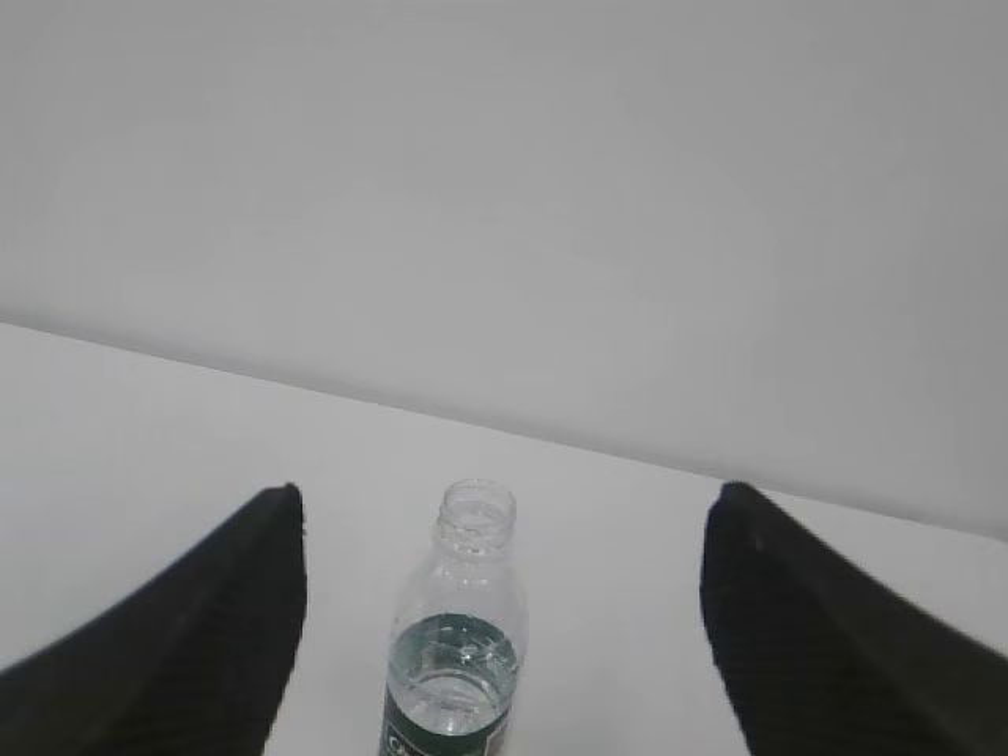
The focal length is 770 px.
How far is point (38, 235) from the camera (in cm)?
63.4
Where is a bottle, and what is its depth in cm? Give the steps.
Position in the image: (460, 626)
Edges: (396, 614), (526, 626)
Size in pixels = √((526 - 396)² + (626 - 614)²) = 131 px
Real size ≈ 5.4 cm
Depth = focal length × real size / size in pixels = 770 × 5.4 / 131 = 31.7 cm
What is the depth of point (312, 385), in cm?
66.3
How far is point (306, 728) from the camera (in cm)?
38.5
